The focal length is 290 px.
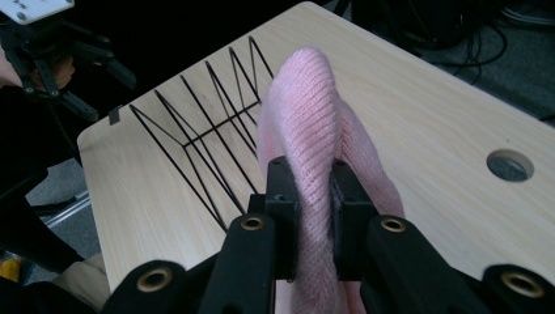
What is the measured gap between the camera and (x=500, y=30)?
1418 millimetres

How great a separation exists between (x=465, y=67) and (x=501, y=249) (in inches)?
52.51

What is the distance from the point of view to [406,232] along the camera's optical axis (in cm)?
6.5

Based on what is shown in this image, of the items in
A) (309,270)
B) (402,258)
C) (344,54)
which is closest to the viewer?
(402,258)

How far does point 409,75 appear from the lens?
469 mm

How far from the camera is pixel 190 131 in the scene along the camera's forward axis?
510 millimetres

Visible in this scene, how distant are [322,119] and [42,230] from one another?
0.706 m

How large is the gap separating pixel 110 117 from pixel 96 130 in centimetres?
3.8

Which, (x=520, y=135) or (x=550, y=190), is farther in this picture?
(x=520, y=135)

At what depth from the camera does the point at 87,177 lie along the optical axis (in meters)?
0.504

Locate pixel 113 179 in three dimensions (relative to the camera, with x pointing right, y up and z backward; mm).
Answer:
(-282, -40, -487)

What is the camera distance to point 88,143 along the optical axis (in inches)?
21.79

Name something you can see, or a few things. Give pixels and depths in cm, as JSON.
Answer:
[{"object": "knit", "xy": [308, 131], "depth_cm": 8.9}]

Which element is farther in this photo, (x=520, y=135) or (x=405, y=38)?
(x=405, y=38)

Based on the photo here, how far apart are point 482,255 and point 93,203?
55.1 cm

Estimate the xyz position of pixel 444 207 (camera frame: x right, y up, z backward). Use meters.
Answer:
(0.204, -0.062, -0.345)

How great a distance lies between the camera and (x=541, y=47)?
4.300 ft

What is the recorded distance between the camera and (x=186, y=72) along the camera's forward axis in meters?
0.609
